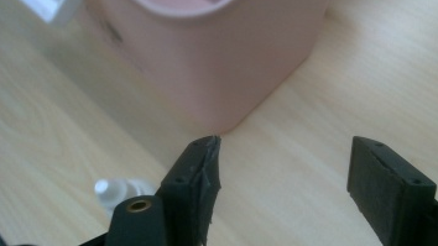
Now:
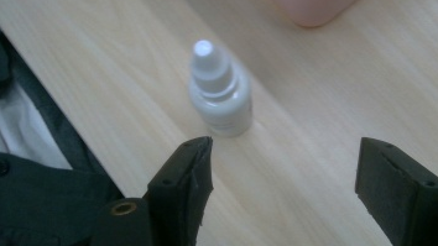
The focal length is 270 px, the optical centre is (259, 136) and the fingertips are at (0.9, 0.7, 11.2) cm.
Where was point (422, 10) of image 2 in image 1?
[311, 108]
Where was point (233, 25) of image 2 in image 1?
[159, 139]
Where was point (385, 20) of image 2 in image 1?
[283, 119]
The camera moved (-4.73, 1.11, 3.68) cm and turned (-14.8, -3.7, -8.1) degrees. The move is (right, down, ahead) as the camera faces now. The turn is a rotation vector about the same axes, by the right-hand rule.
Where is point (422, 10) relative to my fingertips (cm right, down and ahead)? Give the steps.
In image 1: (311, 108)
Lens distortion: small
Without the rotation = (311, 108) rotated by (14.8, 3.7, 8.1) degrees = (342, 43)
Parallax in x = 342 - 422 = -80 px
Pixels from centre = 342 - 259 = 83 px
Depth = (focal length * move right - pixels from centre * move ahead) / parallax = (270 * (-4.73) - 83 * 3.68) / (-80) = (-1277.1 - 305.44) / (-80) = -1582.54 / (-80) = 19.8 cm
Right of the camera: about 12.1 cm
Down from the camera: about -9.4 cm
From the fingertips = (right, down, depth) - fingertips = (12.1, -9.4, 19.8) - (0.9, 0.7, 11.2) = (11.2, -10.1, 8.6) cm
Between the fingers? no
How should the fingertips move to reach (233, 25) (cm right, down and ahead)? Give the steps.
In image 1: (159, 139)
Lens distortion: small
Without the rotation = (159, 139) rotated by (14.8, 3.7, 8.1) degrees = (181, 55)
Parallax in x = 181 - 233 = -52 px
Pixels from centre = 181 - 259 = -78 px
Depth = (focal length * move right - pixels from centre * move ahead) / parallax = (270 * (-4.73) - (-78) * 3.68) / (-52) = (-1277.1 - (-287.04)) / (-52) = -990.06 / (-52) = 19.0 cm
Right of the camera: about -1.9 cm
Down from the camera: about -8.0 cm
From the fingertips = (right, down, depth) - fingertips = (-1.9, -8.0, 19.0) - (0.9, 0.7, 11.2) = (-2.8, -8.7, 7.8) cm
Between the fingers? no
